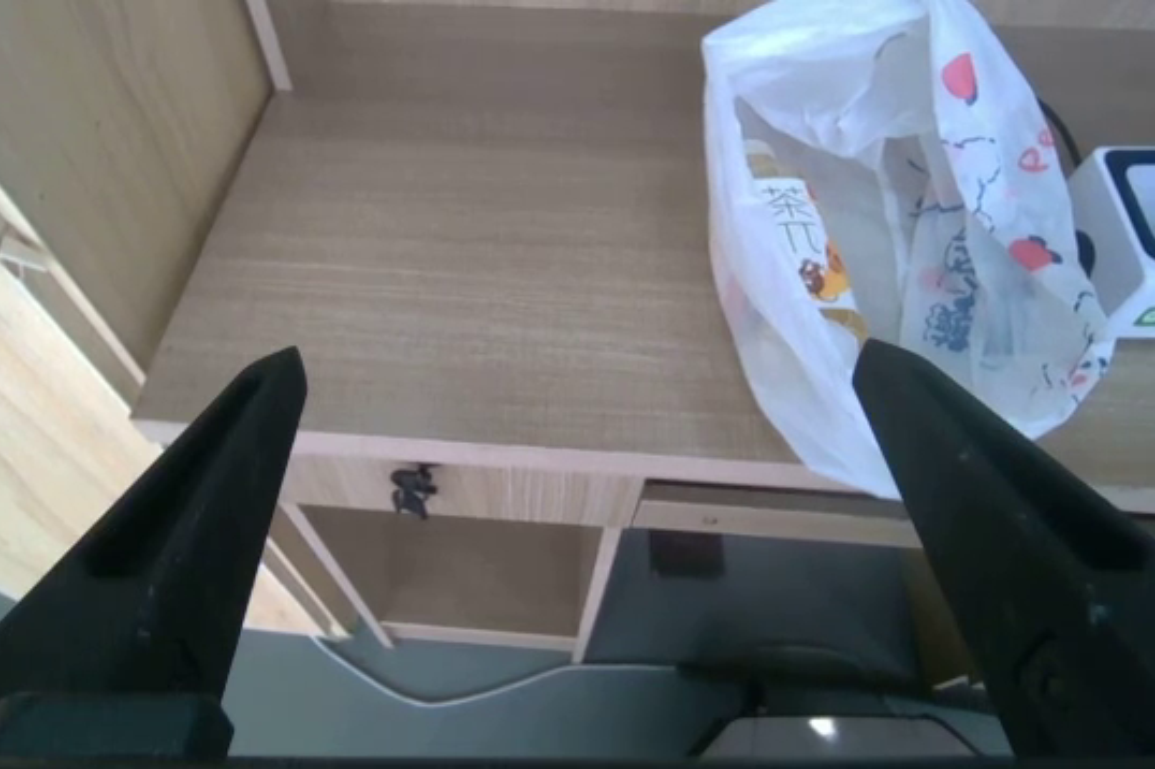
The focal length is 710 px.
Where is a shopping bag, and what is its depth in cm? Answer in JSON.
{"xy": [898, 215], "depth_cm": 51.2}
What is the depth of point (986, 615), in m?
0.095
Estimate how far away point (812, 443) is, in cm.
37.8
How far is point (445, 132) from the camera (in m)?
0.568
